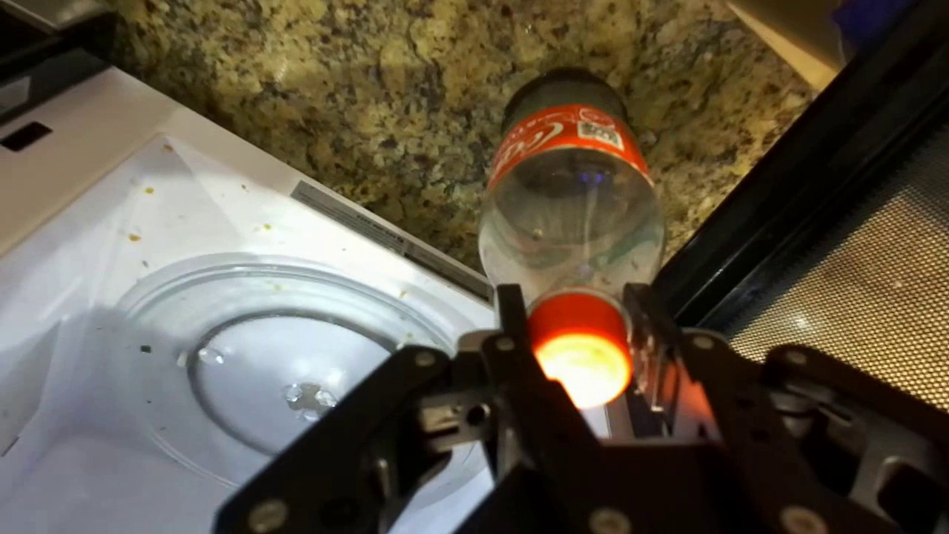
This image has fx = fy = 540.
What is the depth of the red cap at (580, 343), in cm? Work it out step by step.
Physical span ≈ 3.4 cm
Edge pixels: (569, 292), (595, 405)
Span in pixels = √((595 - 569)² + (405 - 292)²) = 116 px
Distance from the camera = focal length × physical span / span in pixels = 540 × 3.4 / 116 = 15.8 cm
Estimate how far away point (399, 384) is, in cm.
11.0
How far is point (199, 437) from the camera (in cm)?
44.1
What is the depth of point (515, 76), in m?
0.32
